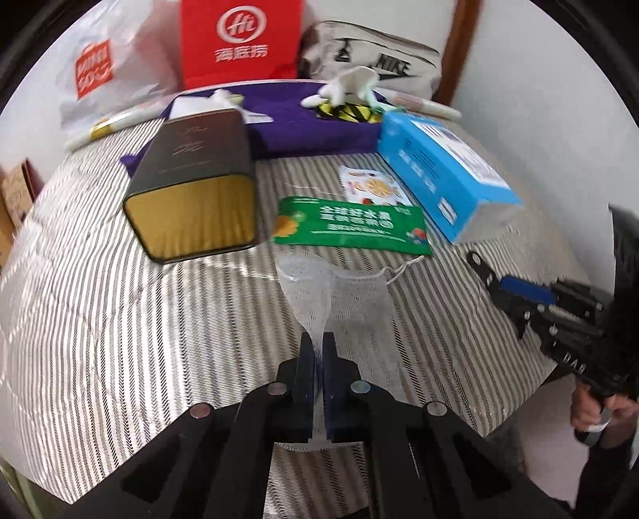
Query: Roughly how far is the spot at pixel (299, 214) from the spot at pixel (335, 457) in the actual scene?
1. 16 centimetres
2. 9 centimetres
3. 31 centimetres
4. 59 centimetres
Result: 1. 16 centimetres
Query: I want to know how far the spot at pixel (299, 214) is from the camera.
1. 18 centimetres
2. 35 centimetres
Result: 1. 18 centimetres
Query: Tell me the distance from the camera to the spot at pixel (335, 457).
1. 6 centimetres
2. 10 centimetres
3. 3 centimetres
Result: 2. 10 centimetres
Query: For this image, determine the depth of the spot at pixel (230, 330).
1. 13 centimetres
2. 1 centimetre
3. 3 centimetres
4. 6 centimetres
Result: 1. 13 centimetres
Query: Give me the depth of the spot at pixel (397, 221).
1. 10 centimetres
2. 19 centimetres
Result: 2. 19 centimetres
